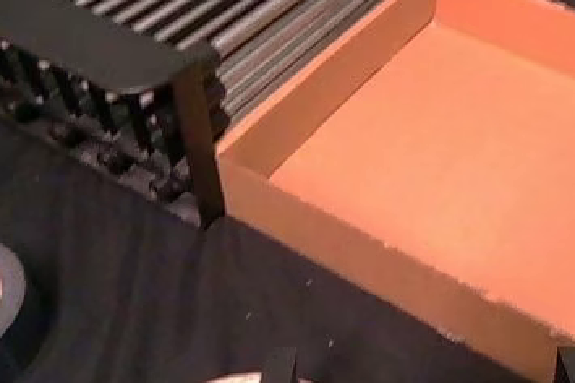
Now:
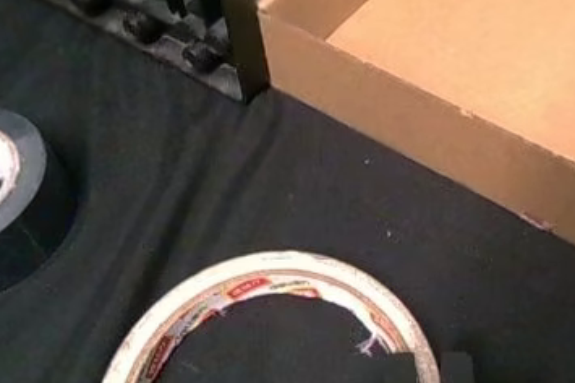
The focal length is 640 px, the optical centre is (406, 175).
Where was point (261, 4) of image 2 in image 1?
[219, 148]
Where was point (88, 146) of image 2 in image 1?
[60, 269]
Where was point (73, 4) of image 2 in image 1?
[51, 136]
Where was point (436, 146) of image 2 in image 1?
[366, 271]
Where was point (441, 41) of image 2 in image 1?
[375, 172]
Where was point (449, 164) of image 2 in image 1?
[378, 285]
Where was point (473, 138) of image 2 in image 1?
[396, 266]
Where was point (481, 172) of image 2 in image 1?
[404, 293]
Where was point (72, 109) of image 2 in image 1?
[46, 234]
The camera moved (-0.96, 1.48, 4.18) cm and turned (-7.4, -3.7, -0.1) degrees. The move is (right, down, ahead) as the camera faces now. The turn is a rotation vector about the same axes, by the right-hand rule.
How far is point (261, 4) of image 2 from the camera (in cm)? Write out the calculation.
Match in image 1: (219, 148)
Lens distortion: small
Without the rotation = (219, 148) rotated by (7.4, 3.7, 0.1) degrees = (261, 65)
Disparity in y = 65 - 4 = 61 px
Pixels from centre = 65 - 175 = -110 px
Depth = (focal length × move down - pixels from centre × move ahead) / disparity = (640 × 1.48 - (-110) × 4.18) / 61 = (947.2 - (-459.8)) / 61 = 1407 / 61 = 23.1 cm
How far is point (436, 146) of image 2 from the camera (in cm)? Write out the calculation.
Match in image 1: (366, 271)
Lens distortion: small
Without the rotation = (366, 271) rotated by (7.4, 3.7, 0.1) degrees = (408, 187)
Disparity in y = 187 - 146 = 41 px
Pixels from centre = 187 - 175 = 12 px
Depth = (focal length × move down - pixels from centre × move ahead) / disparity = (640 × 1.48 - 12 × 4.18) / 41 = (947.2 - 50.16) / 41 = 897.04 / 41 = 21.9 cm
